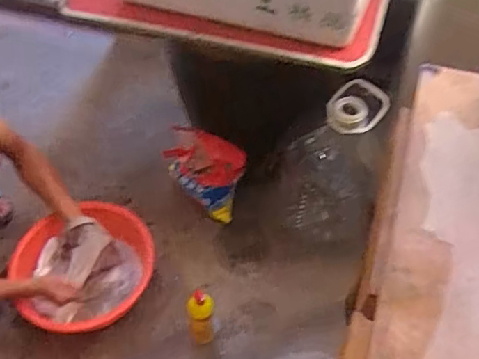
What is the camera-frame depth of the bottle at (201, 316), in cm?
126.1
